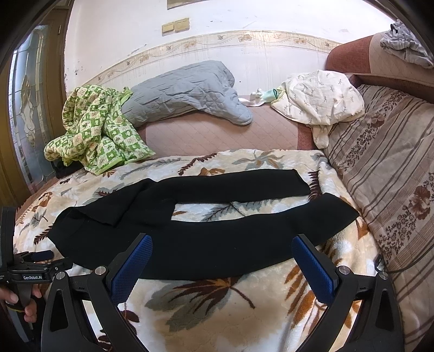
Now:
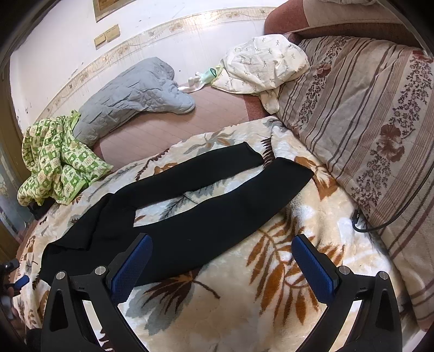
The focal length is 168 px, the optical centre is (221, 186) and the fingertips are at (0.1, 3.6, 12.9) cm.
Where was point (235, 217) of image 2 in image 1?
[282, 237]
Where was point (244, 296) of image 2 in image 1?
[278, 310]
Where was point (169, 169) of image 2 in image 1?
[219, 174]
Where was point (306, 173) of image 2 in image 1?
[353, 213]
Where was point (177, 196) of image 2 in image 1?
[223, 202]
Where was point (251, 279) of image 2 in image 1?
[287, 296]
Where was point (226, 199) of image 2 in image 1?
[274, 219]
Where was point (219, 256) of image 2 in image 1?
[261, 270]
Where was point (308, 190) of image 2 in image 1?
[350, 228]
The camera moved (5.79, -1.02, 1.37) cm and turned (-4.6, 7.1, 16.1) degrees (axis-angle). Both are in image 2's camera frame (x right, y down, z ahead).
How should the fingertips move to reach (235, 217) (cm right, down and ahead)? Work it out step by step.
Same point in image 1: (282, 237)
Lens distortion: too large to triangulate
Depth ≈ 23.1 cm
Right of the camera ≈ 2.1 cm
Down from the camera ≈ 4.3 cm
From the fingertips = (right, down, depth) - fingertips = (2.1, 4.3, 23.1) - (0.1, 3.6, 12.9) = (2.0, 0.7, 10.2) cm
Between the fingers? no
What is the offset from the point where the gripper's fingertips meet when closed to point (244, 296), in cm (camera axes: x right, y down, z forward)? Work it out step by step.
Same point in image 1: (278, 310)
Lens distortion: too large to triangulate
Depth ≈ 15.5 cm
Right of the camera ≈ 2.6 cm
Down from the camera ≈ 12.2 cm
From the fingertips = (right, down, depth) - fingertips = (2.6, 12.2, 15.5) - (0.1, 3.6, 12.9) = (2.5, 8.6, 2.6) cm
Between the fingers? no
